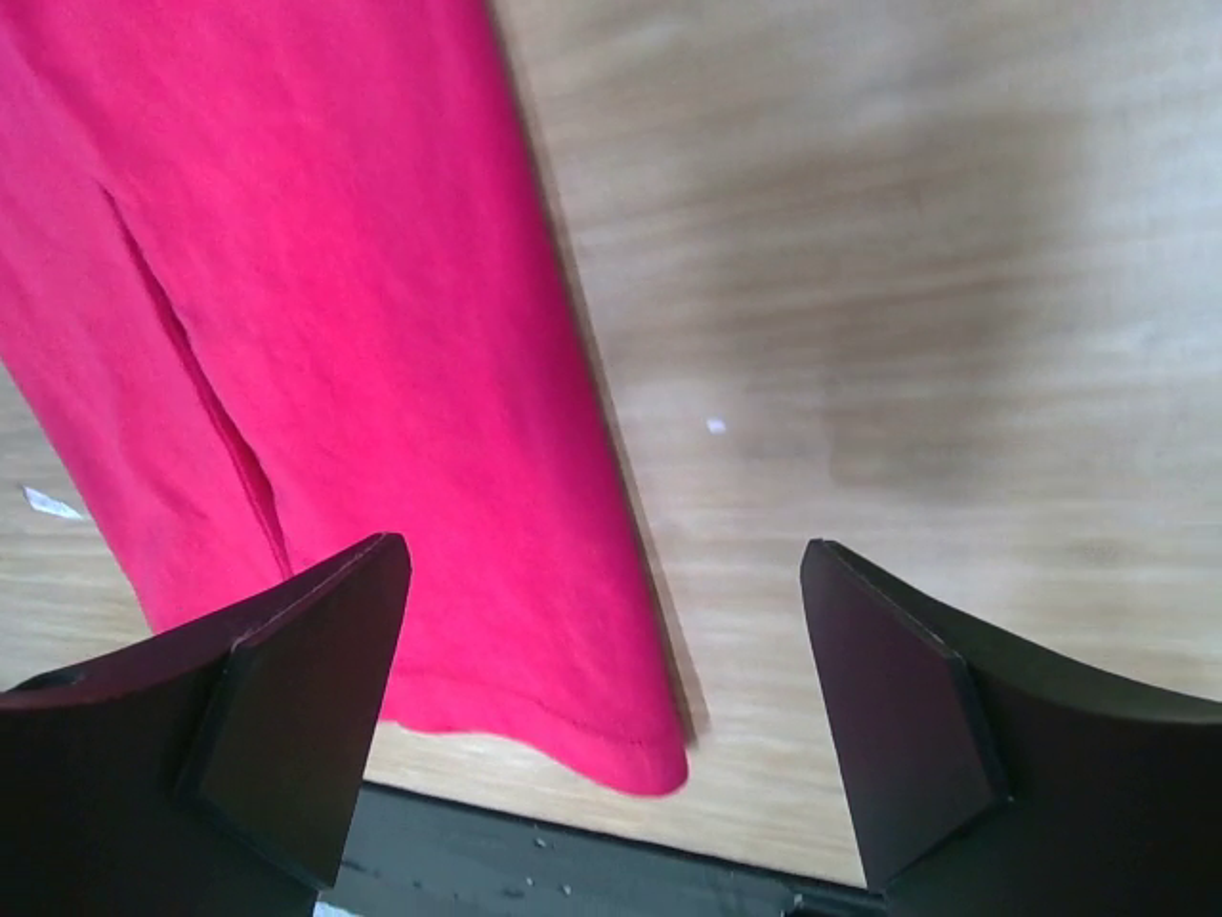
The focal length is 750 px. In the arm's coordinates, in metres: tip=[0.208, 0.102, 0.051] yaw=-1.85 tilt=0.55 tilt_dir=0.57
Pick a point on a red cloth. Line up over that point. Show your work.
Red cloth: pixel (291, 339)
Going straight down, the gripper lands at: (671, 459)
Error right in the image ≈ -0.109 m
Error up in the image ≈ 0.014 m
Image right, in the arm's axes = (cos(yaw), sin(yaw)) = (cos(-1.85), sin(-1.85)) = (-0.276, -0.961)
Image up, in the arm's axes = (-sin(yaw), cos(yaw)) = (0.961, -0.276)
Move = error right * image right + error up * image up = -0.109 * (-0.276, -0.961) + 0.014 * (0.961, -0.276) = (0.044, 0.101) m
New position = tip + move = (0.208, 0.102) + (0.044, 0.101) = (0.252, 0.203) m
Length of the move = sqrt(0.044^2 + 0.101^2) = 0.110 m
Lined up already (within 0.02 m)? 0.110 >= 0.02, so no
